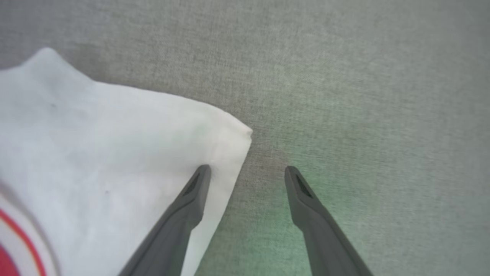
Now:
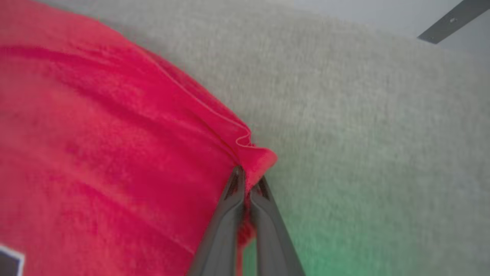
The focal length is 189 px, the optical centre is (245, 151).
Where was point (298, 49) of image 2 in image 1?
out of view
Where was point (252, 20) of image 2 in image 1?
out of view
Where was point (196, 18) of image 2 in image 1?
out of view
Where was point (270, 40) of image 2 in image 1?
out of view
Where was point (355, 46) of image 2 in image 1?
out of view
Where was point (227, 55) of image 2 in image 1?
out of view
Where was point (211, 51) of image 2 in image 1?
out of view
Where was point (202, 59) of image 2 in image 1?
out of view
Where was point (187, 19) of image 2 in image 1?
out of view
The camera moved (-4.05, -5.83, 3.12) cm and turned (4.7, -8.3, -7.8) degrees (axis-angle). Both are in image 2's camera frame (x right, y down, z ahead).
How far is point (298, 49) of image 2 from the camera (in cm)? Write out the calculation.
Same point in image 1: out of view, so can't triangulate
Estimated depth ≈ 10.4 cm
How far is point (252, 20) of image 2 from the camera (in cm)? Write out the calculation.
Same point in image 1: out of view, so can't triangulate
Estimated depth ≈ 10.9 cm
